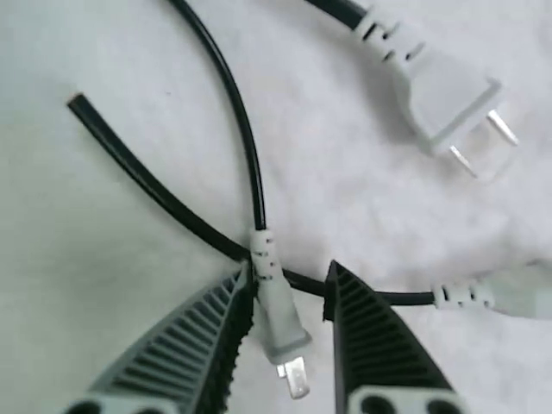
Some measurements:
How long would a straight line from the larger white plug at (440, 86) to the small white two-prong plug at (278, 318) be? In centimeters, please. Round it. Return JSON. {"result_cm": 8}
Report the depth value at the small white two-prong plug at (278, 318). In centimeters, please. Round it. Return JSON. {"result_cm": 13}
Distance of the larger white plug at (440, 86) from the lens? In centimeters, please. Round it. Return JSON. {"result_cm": 10}
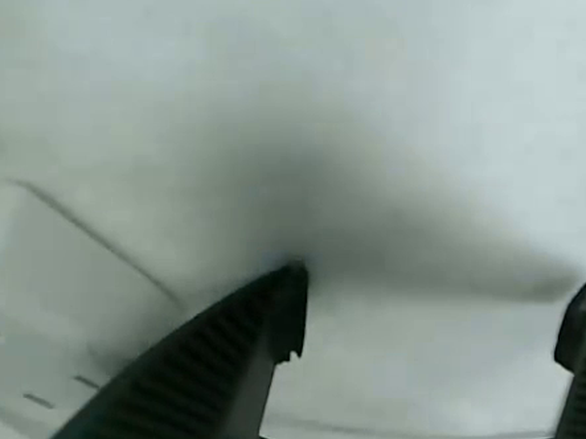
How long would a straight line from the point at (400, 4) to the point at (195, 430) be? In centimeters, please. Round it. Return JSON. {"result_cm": 6}
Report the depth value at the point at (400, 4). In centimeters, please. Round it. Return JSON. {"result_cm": 8}
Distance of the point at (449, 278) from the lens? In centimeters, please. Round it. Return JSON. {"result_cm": 12}
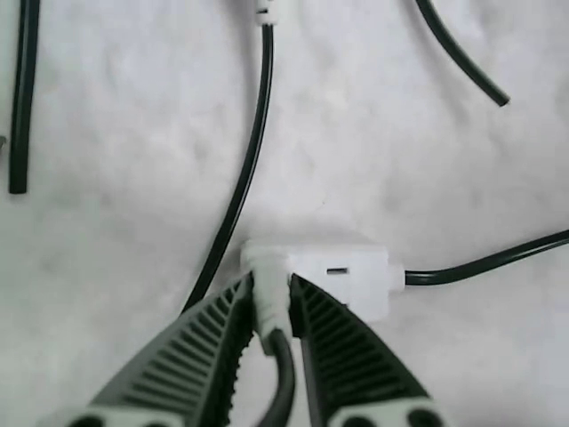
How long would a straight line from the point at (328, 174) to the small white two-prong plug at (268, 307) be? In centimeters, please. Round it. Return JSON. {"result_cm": 5}
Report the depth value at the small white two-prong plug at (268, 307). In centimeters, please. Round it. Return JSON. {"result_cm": 12}
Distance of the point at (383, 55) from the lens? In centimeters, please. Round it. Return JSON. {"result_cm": 13}
